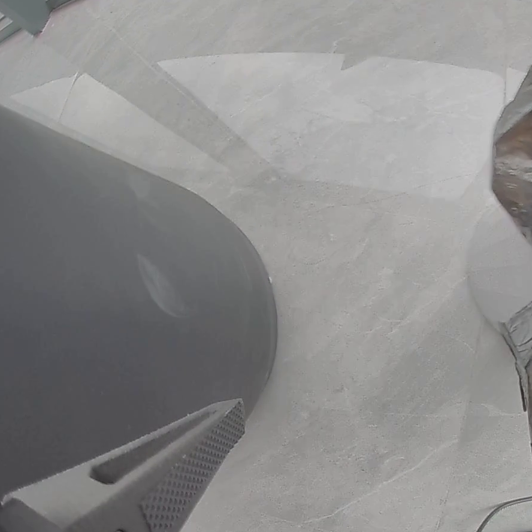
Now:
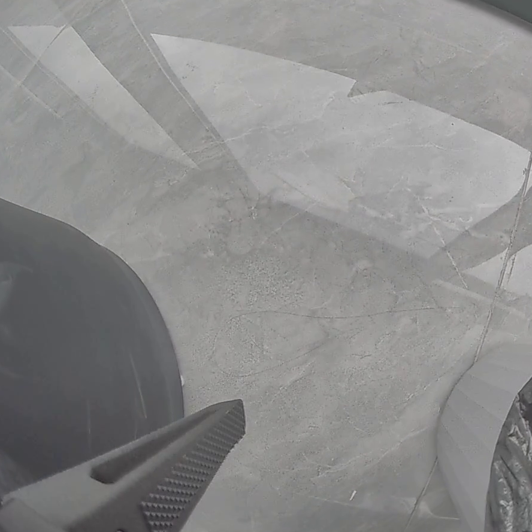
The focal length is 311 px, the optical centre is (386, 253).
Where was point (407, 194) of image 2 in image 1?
[412, 100]
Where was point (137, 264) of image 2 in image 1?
[214, 205]
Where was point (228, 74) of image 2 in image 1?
[248, 51]
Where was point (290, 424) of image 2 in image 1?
[361, 292]
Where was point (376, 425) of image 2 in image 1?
[429, 278]
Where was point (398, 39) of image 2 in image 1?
out of view
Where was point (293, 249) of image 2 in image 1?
[336, 159]
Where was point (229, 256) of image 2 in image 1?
[287, 177]
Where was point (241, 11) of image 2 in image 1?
[241, 2]
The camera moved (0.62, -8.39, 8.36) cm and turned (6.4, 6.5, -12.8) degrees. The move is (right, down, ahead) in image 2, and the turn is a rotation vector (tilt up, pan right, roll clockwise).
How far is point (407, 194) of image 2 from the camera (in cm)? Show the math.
Match in image 1: (412, 100)
Lens distortion: too large to triangulate
Depth: about 30.3 cm
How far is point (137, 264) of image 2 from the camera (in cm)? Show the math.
Match in image 1: (214, 205)
Lens distortion: too large to triangulate
Depth: about 26.0 cm
